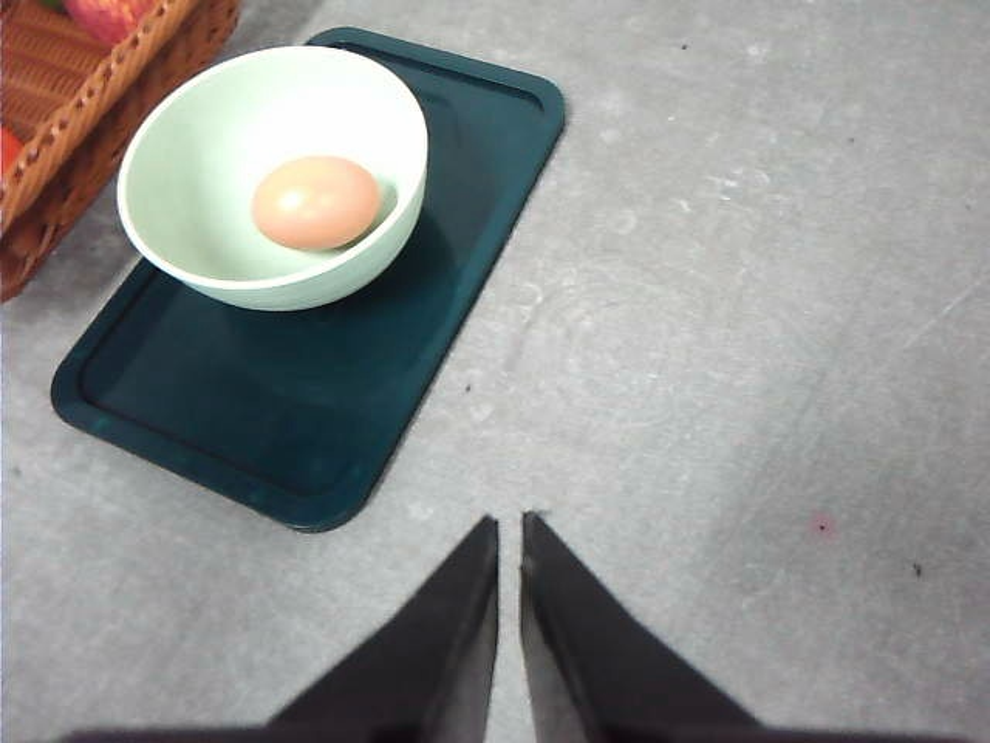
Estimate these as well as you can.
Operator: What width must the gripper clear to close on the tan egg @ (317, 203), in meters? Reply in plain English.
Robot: The tan egg @ (317, 203) measures 0.059 m across.
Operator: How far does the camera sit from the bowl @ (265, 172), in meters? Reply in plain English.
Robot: From where the picture was taken, the bowl @ (265, 172) is about 0.350 m away.
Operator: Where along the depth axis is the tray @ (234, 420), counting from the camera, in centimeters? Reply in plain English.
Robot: The camera sees the tray @ (234, 420) at a depth of 31.5 cm.
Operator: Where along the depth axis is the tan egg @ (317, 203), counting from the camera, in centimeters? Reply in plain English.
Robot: In camera coordinates, the tan egg @ (317, 203) has a depth of 31.4 cm.
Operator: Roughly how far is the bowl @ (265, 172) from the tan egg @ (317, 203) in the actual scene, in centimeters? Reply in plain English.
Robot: As the crow flies, the bowl @ (265, 172) to the tan egg @ (317, 203) is 5.6 cm.
